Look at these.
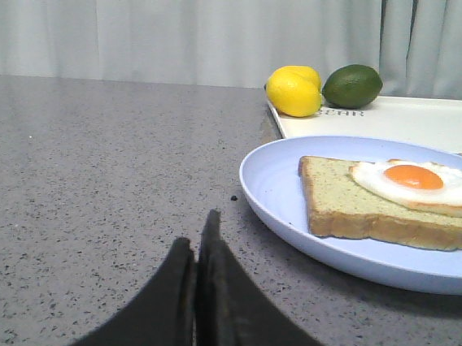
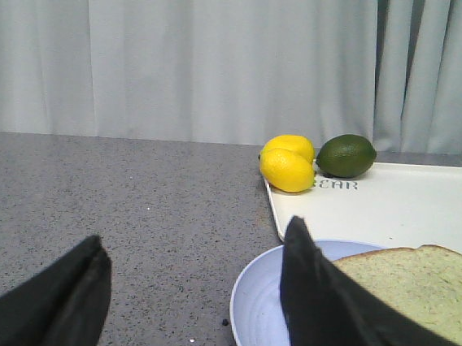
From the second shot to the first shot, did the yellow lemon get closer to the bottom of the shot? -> no
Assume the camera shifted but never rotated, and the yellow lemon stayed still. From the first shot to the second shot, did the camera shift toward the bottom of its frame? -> no
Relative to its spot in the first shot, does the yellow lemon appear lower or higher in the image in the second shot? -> lower
